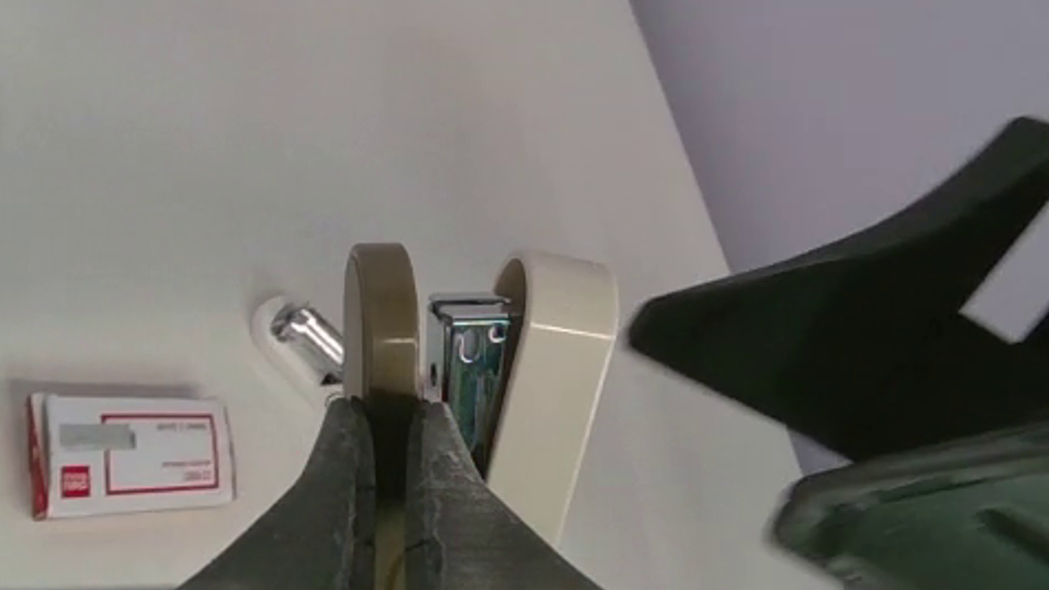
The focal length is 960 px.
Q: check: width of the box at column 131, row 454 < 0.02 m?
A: nope
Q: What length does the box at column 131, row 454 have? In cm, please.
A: about 6.9 cm
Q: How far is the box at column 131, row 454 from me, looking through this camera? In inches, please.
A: about 12.3 in
